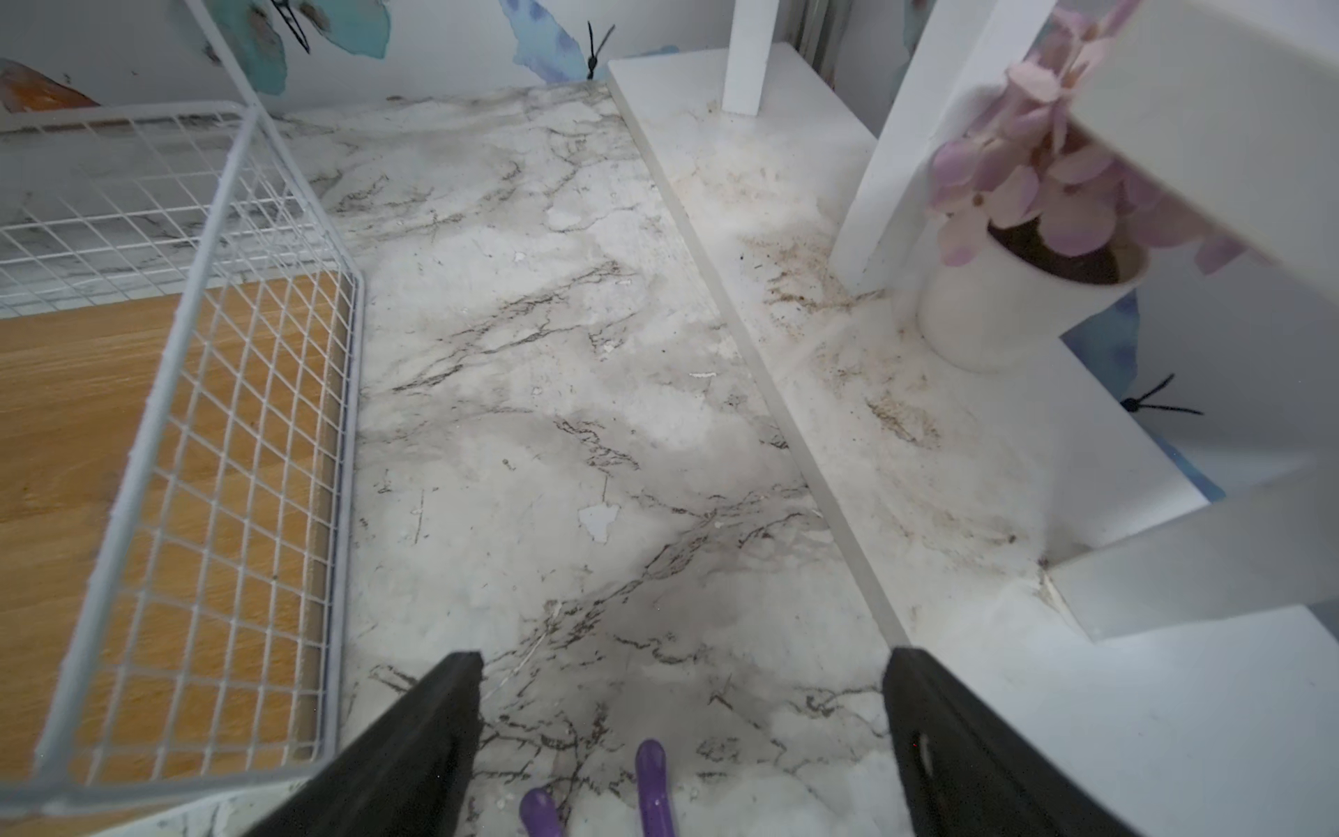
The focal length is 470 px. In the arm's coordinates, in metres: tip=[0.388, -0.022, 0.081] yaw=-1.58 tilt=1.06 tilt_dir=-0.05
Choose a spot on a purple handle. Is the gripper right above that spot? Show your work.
Purple handle: at (653, 765)
Spot straight below the gripper: (658, 710)
Error right in the image ~ -0.002 m
Error up in the image ~ -0.014 m
Image right, in the arm's axes = (cos(yaw), sin(yaw)) = (cos(-1.58), sin(-1.58)) = (-0.009, -1.000)
Image up, in the arm's axes = (-sin(yaw), cos(yaw)) = (1.000, -0.009)
Move = error right * image right + error up * image up = -0.002 * (-0.009, -1.000) + (-0.014) * (1.000, -0.009) = (-0.014, 0.002) m
Target = tip + move = (0.388, -0.022) + (-0.014, 0.002) = (0.374, -0.020) m
Length of the move = sqrt((-0.014)**2 + 0.002**2) = 0.014 m
Lined up (within 0.02 m)? 0.014 < 0.02, so yes
